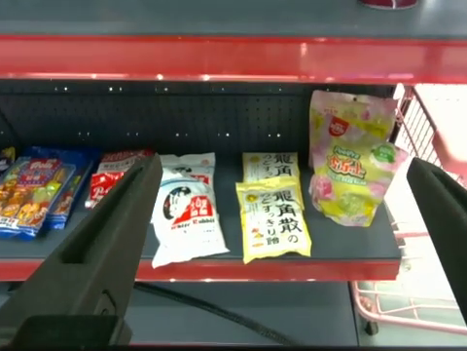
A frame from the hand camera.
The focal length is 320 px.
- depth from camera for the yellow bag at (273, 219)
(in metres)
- 0.622 m
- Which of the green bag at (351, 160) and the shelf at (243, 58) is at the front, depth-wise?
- the shelf
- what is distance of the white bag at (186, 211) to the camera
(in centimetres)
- 60.6 cm
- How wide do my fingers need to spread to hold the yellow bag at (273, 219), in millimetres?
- 118 mm
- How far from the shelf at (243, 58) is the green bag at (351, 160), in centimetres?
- 32.3 cm
